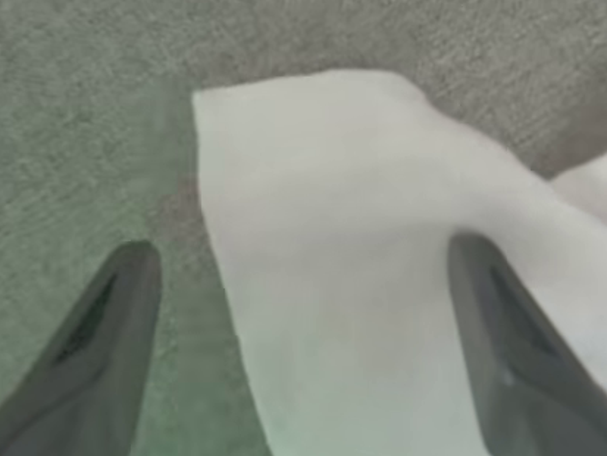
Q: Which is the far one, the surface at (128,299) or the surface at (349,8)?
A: The surface at (349,8).
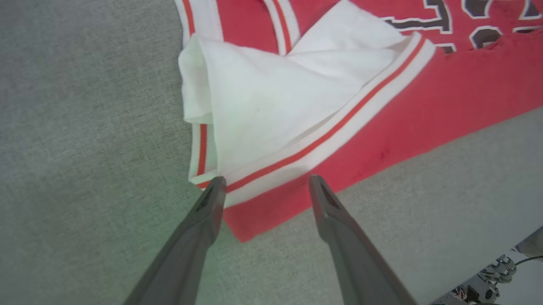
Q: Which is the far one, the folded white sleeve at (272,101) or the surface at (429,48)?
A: The surface at (429,48).
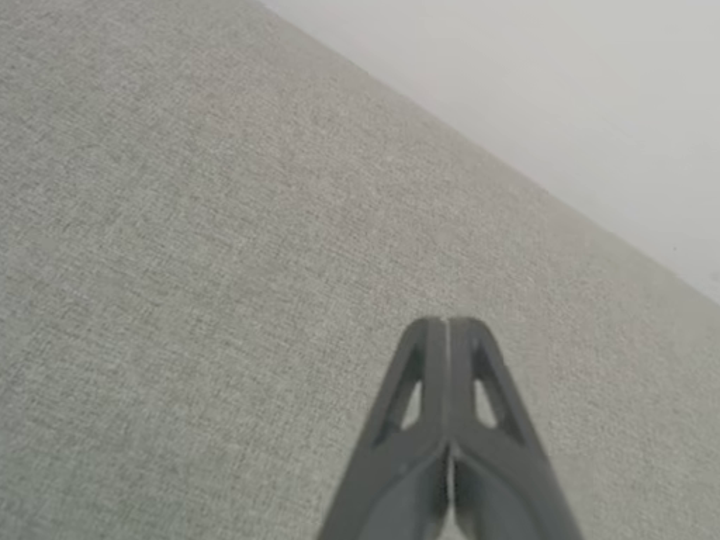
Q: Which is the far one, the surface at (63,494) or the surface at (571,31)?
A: The surface at (571,31).
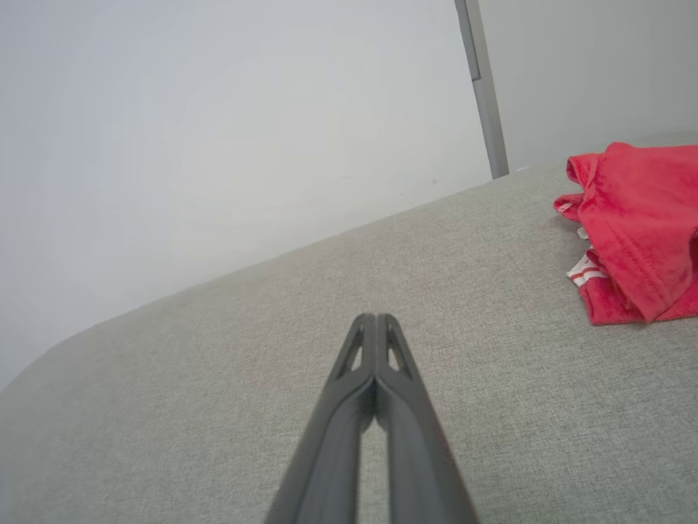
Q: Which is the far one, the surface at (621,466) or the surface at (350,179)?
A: The surface at (350,179).
